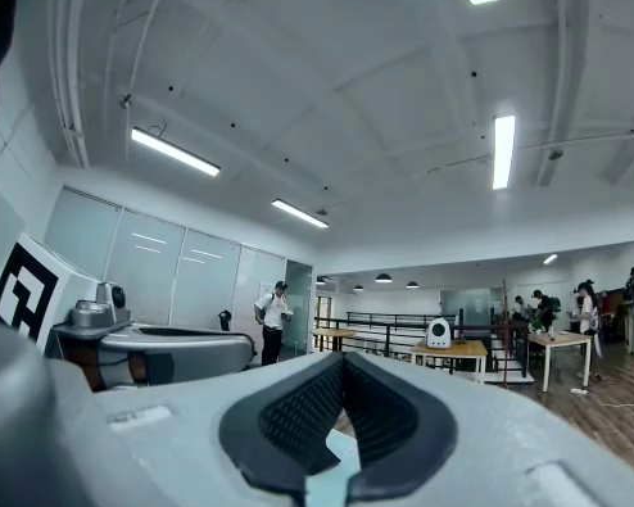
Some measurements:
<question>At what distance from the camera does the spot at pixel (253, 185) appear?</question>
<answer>The camera is 383.1 cm from the spot at pixel (253, 185).</answer>
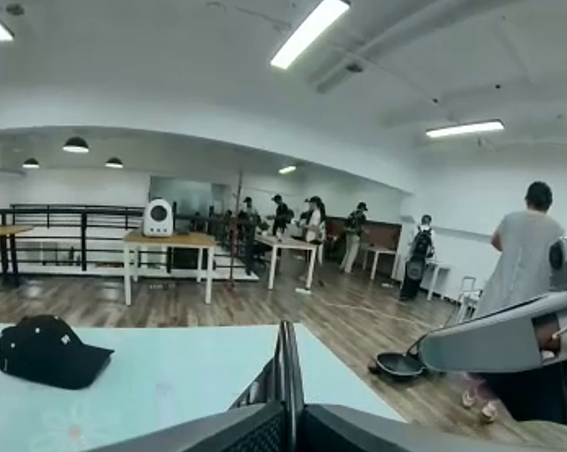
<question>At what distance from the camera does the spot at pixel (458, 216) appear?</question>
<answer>The camera is 430.3 cm from the spot at pixel (458, 216).</answer>
